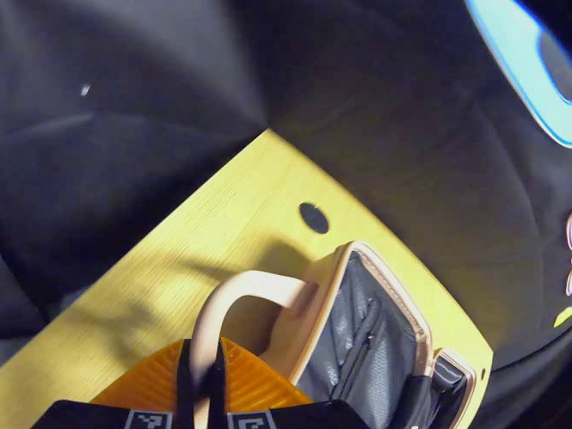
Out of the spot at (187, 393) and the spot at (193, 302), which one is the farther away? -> Probably the spot at (193, 302).
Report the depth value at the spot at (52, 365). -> It's about 11.4 centimeters away.
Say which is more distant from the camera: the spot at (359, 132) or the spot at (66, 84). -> That would be the spot at (359, 132).
